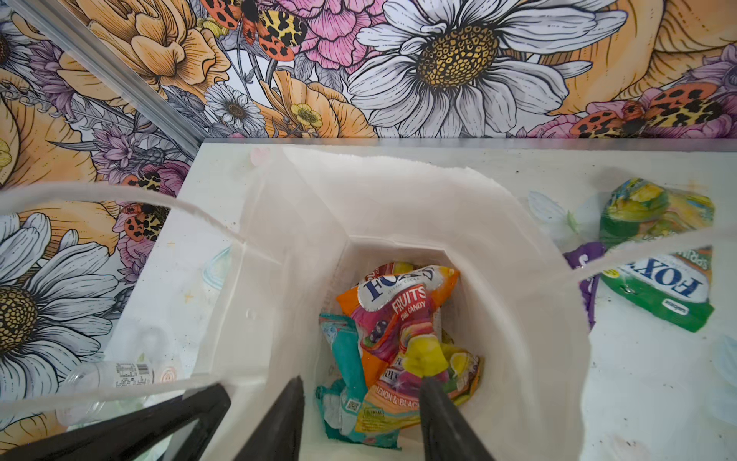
Tell me whether the teal packet located at (343, 359) is left or right of the end effector. Tell me briefly.
Answer: That's left.
Left or right of the gripper: the purple packet located at (584, 257)? Tell me briefly.
Answer: The purple packet located at (584, 257)? right.
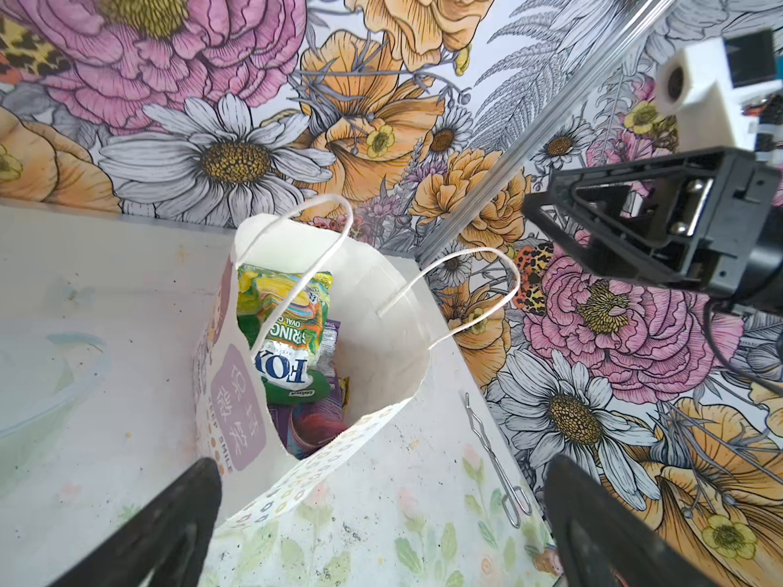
Tell me whether the purple packet located at (315, 426) is left or right of the end effector. Tell me briefly.
Answer: That's left.
Left or right of the gripper: the paper bag located at (400, 319)? Tell me briefly.
Answer: The paper bag located at (400, 319)? right.
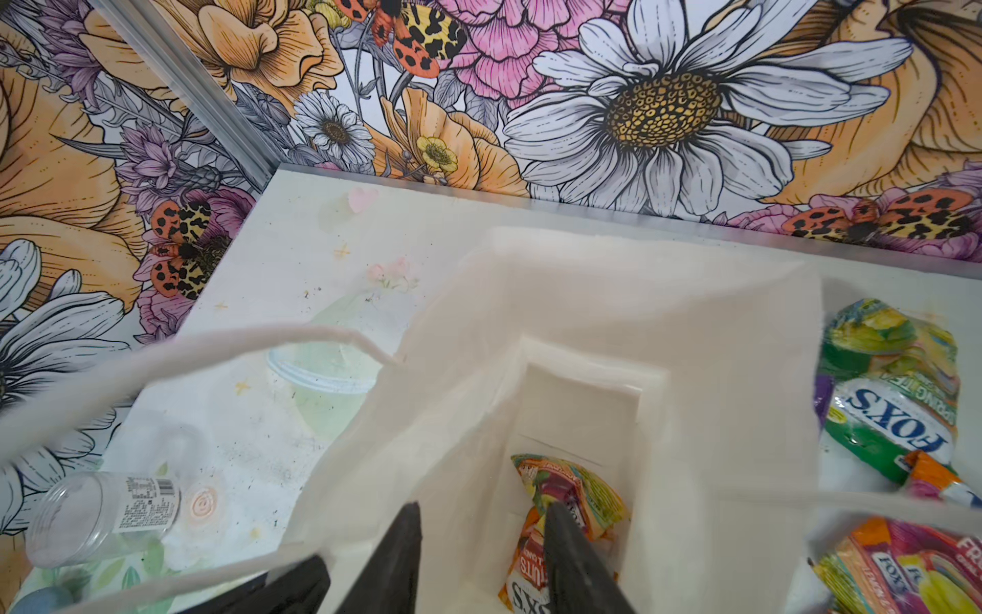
Tell me whether the green packet located at (888, 410) is left or right of the end effector. Tell me briefly.
Answer: That's right.
